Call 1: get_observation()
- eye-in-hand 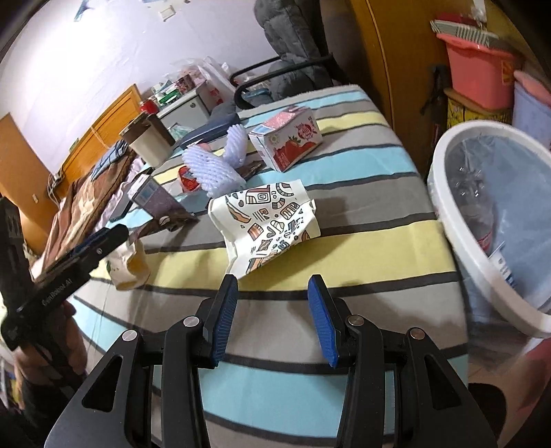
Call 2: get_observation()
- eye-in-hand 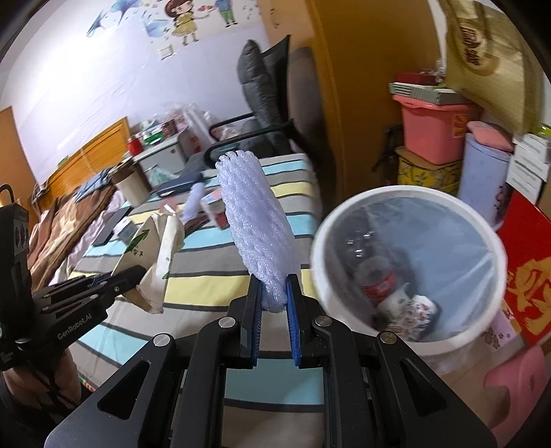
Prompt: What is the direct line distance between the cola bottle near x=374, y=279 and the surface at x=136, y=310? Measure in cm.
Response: 34.2 centimeters.

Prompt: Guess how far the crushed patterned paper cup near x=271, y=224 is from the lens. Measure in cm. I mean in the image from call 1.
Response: 16.7 centimeters.

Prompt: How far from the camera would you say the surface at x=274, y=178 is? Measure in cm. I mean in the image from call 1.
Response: 23.4 centimeters.

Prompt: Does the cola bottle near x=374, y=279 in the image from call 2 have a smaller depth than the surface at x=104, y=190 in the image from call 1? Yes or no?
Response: Yes.

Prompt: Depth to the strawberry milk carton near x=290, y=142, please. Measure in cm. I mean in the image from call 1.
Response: 22.1 centimeters.

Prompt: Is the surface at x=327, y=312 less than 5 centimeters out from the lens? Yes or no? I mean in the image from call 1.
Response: No.

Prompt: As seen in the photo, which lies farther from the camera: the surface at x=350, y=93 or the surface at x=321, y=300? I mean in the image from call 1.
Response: The surface at x=350, y=93.

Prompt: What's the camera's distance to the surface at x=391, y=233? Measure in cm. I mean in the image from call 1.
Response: 14.0 centimeters.

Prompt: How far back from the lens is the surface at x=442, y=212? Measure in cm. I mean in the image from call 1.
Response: 11.6 centimeters.

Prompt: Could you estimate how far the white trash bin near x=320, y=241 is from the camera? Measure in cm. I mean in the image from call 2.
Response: 24.0 centimeters.

